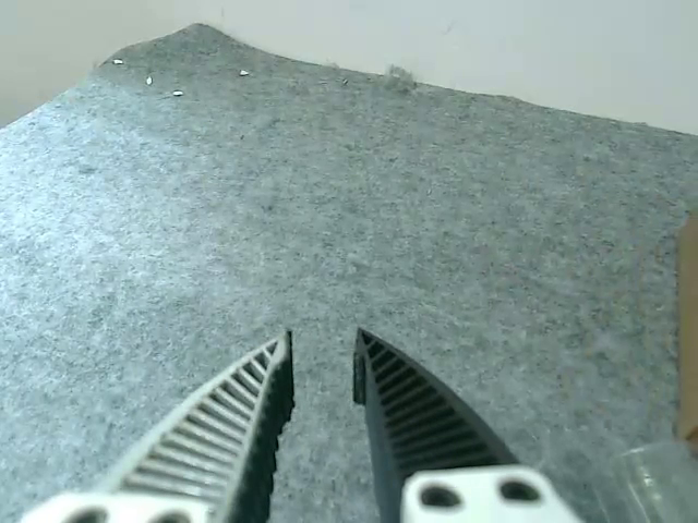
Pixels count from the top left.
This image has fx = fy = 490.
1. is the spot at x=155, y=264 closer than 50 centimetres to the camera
Yes
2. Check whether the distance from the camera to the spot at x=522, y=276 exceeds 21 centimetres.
Yes
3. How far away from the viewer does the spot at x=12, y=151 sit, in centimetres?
Maybe 44.5 centimetres.
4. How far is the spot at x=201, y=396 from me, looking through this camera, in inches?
About 4.2 inches.
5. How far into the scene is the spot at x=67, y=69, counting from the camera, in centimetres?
I'd say 77.8 centimetres.
